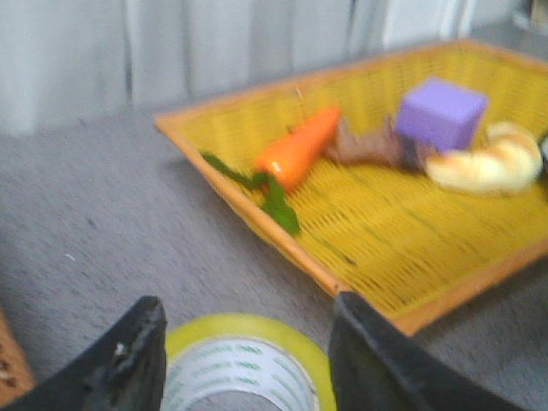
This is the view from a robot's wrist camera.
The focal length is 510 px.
Question: Moving the tape at <228, 351> horizontally to reach the yellow basket at <418, 247>: right or left?
A) right
B) left
Answer: A) right

Question: To place the tape at <228, 351> at the yellow basket at <418, 247>, would a person move it down or up in the picture?
A) up
B) down
Answer: A) up

Question: Hey, if I nudge the gripper 200 millimeters forward, are the fingertips going to end up past the yellow basket at <418, 247>?
A) No
B) Yes
Answer: A) No

